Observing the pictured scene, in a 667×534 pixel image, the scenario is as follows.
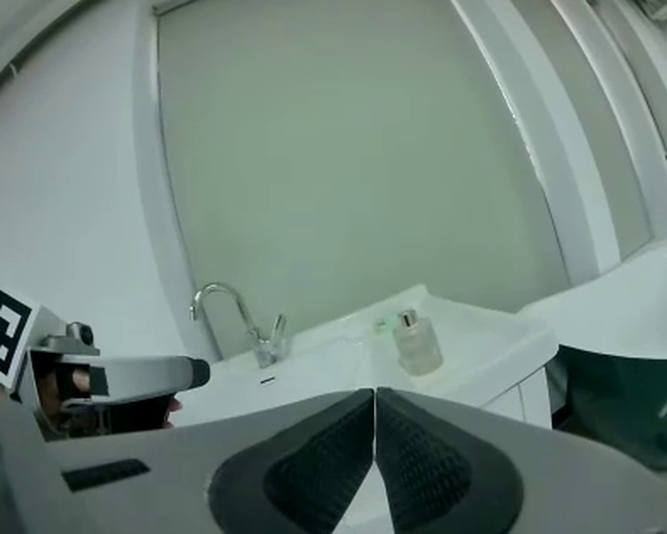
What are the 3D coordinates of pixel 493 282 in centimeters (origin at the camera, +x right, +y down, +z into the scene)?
(65.9, 6.6, 93.0)

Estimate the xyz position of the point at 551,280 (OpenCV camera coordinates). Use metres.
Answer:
(1.010, 0.068, 0.938)

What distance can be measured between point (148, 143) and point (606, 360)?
4.925 ft

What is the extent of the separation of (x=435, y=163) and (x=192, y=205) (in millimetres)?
961

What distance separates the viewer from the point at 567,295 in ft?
2.379

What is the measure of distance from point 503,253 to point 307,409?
1117 millimetres

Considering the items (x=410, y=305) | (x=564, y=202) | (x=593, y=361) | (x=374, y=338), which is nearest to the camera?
(x=593, y=361)

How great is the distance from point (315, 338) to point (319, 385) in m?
0.154

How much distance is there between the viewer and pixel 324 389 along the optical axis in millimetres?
631

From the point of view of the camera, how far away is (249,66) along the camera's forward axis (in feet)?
3.018

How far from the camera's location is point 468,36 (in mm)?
944

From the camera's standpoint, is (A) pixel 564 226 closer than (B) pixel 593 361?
No

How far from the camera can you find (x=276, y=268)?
3.000 feet

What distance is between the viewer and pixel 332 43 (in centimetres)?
92.5

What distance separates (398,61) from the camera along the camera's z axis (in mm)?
930

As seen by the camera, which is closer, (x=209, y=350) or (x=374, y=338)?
(x=374, y=338)

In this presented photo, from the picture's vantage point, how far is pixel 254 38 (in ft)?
3.022

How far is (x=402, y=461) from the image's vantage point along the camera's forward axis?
73 millimetres

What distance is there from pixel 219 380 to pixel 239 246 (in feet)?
1.485

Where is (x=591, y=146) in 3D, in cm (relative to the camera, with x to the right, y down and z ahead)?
(145.5, -70.7, 93.7)

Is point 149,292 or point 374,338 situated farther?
point 149,292

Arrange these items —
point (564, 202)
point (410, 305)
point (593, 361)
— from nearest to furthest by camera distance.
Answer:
point (593, 361)
point (410, 305)
point (564, 202)

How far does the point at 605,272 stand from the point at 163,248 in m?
1.811
